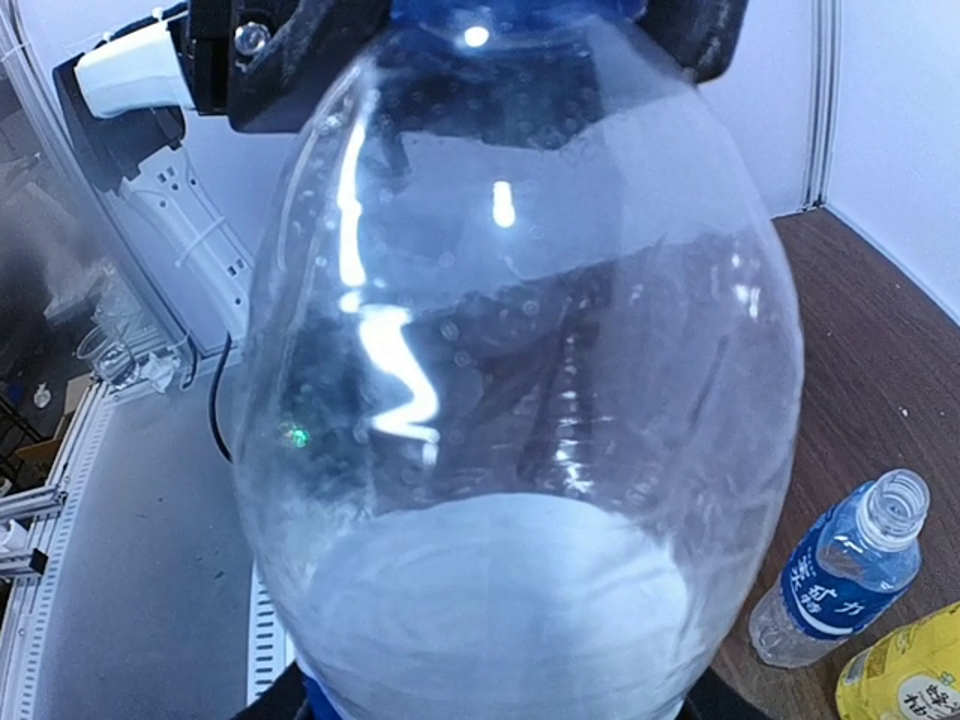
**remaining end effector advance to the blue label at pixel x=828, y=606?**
6.0 cm

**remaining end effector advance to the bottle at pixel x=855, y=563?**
5.8 cm

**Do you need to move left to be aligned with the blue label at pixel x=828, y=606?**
Nope

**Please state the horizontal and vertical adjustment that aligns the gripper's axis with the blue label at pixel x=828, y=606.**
Right 16.2 cm, down 9.7 cm

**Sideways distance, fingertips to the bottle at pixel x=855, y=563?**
Right 16.1 cm

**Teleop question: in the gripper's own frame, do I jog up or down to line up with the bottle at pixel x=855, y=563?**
Down

